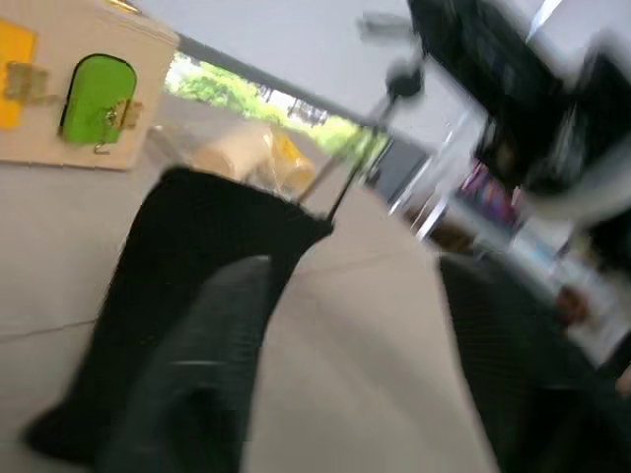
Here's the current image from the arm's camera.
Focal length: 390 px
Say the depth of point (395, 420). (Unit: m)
0.290 m
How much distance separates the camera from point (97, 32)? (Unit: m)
0.253 m
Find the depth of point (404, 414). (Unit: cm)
30.0 cm
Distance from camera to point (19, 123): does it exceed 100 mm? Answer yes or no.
yes
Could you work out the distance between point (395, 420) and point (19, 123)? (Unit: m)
0.335 m
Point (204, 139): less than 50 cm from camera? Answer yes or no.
yes
